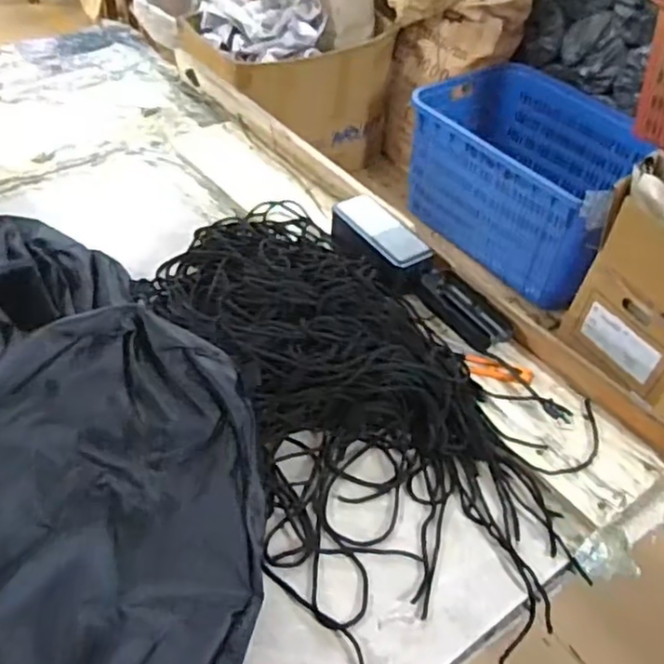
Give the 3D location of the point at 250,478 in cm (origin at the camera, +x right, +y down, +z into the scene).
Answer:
(-6.6, 12.0, 52.4)

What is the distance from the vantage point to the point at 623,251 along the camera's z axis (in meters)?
1.422

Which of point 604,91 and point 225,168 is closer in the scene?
point 225,168

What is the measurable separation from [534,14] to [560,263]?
812mm

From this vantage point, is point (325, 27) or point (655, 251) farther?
point (325, 27)

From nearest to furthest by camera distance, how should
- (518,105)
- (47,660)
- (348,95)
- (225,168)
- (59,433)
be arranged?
(47,660)
(59,433)
(225,168)
(348,95)
(518,105)

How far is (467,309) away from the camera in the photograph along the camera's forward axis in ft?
2.306

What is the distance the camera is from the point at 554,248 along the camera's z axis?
5.359 feet

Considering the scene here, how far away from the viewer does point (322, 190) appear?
0.859 m

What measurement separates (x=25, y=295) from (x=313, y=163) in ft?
1.308

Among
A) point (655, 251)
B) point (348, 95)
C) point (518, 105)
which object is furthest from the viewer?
point (518, 105)

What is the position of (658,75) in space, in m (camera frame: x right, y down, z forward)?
(0.665, -0.517, 1.404)

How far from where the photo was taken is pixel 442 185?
73.52 inches

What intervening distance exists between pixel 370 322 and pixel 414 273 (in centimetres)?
10.7

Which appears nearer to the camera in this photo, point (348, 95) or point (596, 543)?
point (596, 543)

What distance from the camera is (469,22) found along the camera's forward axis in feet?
6.435

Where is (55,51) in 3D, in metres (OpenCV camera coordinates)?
(-0.462, -0.463, 1.114)

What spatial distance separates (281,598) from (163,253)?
1.468ft

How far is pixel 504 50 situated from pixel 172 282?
1.668m

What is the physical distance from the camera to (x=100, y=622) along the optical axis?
439 millimetres

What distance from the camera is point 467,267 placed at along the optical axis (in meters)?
1.889

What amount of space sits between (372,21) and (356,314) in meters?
1.552

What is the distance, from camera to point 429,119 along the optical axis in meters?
1.750
